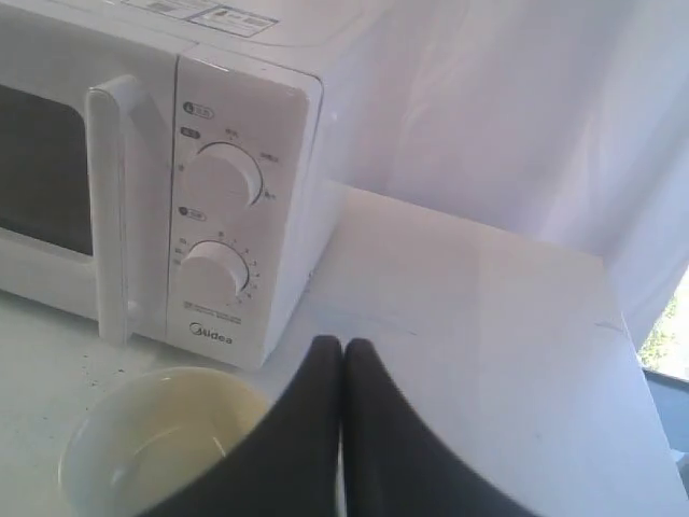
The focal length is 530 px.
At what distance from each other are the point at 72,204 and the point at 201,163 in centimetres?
12.6

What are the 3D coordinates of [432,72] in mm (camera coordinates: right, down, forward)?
(116, -212, 693)

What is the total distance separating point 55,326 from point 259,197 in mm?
237

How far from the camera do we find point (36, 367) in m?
0.409

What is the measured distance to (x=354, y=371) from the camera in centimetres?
9.7

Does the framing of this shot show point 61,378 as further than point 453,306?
No

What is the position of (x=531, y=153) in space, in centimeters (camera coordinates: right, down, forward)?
(25.3, -11.0, 71.6)

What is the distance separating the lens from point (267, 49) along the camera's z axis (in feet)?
1.119

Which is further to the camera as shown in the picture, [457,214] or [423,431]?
[457,214]

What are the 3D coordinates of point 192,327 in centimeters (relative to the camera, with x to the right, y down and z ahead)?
(-11.8, 7.2, 41.5)

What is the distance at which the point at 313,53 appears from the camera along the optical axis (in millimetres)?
352

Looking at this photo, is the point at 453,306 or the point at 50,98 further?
the point at 453,306

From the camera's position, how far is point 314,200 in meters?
0.433

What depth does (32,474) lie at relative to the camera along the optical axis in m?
0.341

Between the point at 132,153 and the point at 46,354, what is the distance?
198mm

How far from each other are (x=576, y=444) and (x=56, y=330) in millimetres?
439

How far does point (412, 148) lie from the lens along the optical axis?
753 millimetres

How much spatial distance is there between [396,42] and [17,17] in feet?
1.532

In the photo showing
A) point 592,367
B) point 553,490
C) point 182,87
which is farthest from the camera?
point 592,367

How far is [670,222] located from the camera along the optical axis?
0.717m

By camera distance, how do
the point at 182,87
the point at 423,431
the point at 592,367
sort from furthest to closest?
1. the point at 592,367
2. the point at 182,87
3. the point at 423,431

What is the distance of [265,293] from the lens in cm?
38.2

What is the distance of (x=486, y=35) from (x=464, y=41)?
0.026m
